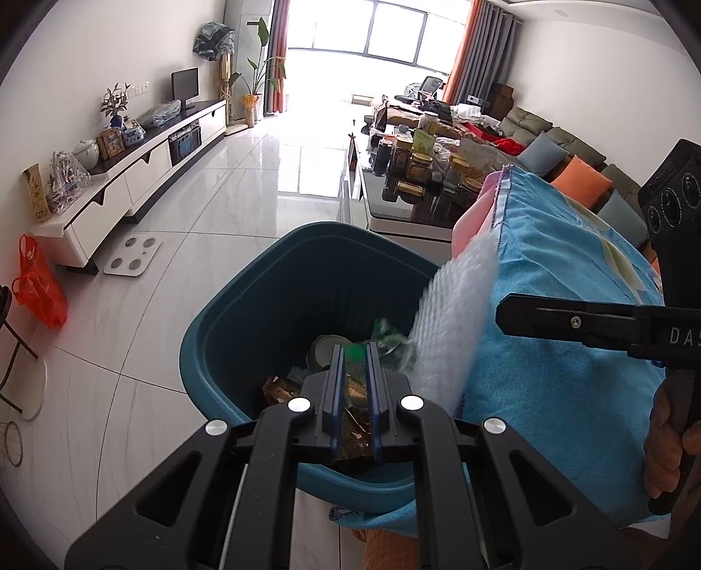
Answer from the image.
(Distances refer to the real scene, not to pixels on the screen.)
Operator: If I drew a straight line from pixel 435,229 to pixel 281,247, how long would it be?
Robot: ~2.4 ft
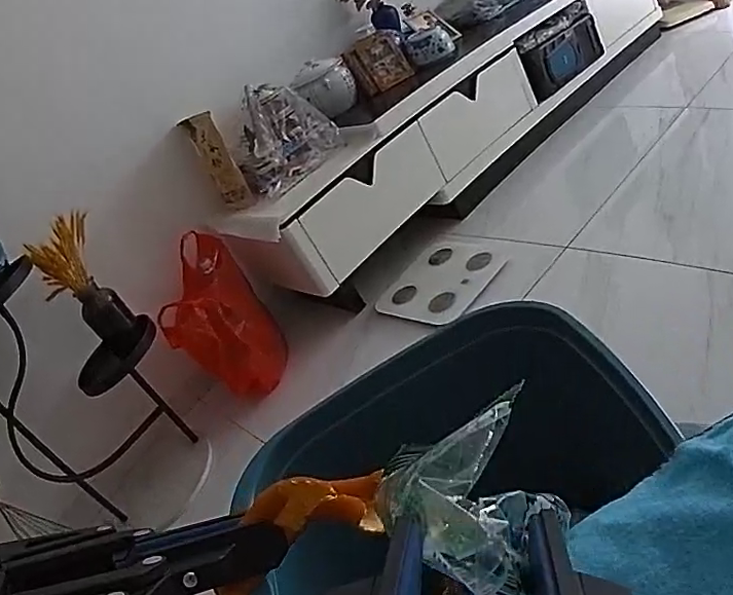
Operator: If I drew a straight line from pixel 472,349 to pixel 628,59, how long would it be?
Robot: ~7.9 ft
